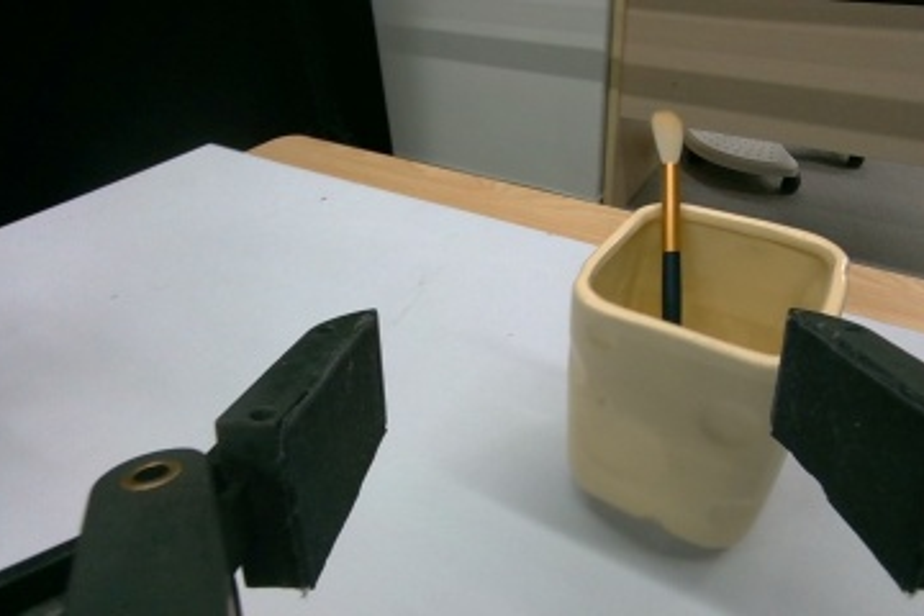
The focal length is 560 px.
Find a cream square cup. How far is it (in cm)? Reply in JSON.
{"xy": [676, 455], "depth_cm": 19.4}
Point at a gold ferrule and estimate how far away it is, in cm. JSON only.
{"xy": [673, 237], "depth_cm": 22.1}
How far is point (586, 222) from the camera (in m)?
0.472
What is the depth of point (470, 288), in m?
0.371
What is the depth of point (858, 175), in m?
1.852
